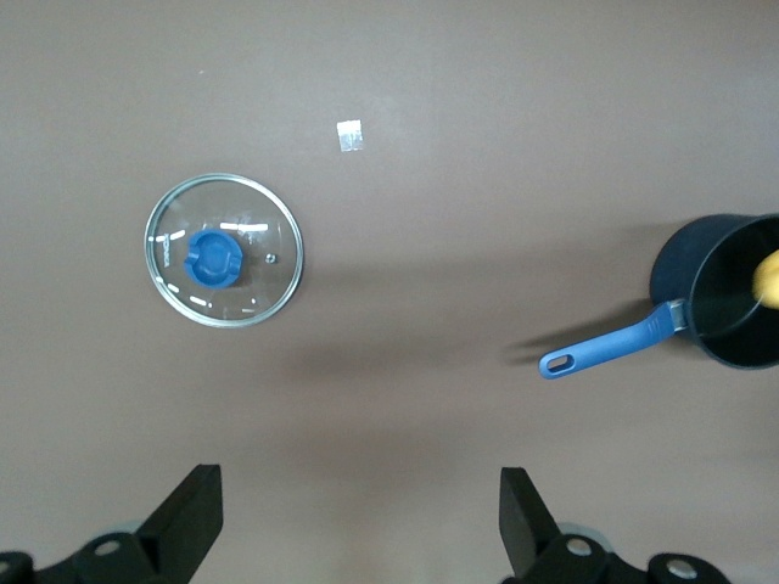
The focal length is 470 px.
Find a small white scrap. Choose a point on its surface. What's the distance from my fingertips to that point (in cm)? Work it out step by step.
Where the fingertips would meet: pixel (363, 475), depth ≈ 16.4 cm
Small white scrap: pixel (349, 136), depth ≈ 50.2 cm
Ahead = object depth - fingertip depth = 50.2 - 16.4 = 33.8 cm
Right of the fingertips ≈ -3.6 cm
Down from the fingertips ≈ -23.3 cm
Distance = √(ahead² + right² + down²) = √(33.8² + (-3.6)² + (-23.3)²) = 41.2 cm
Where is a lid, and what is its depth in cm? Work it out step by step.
Pixel: (224, 268)
Edges: (146, 250), (301, 250)
Span in pixels = 301 - 146 = 155 px
True span ≈ 16.7 cm
Depth = focal length · true span / span in pixels = 470 · 16.7 / 155 = 50.6 cm
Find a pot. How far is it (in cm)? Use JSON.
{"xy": [727, 293], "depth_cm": 57.0}
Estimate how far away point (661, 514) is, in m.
0.648
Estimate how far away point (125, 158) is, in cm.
49.3
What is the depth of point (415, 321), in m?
0.558
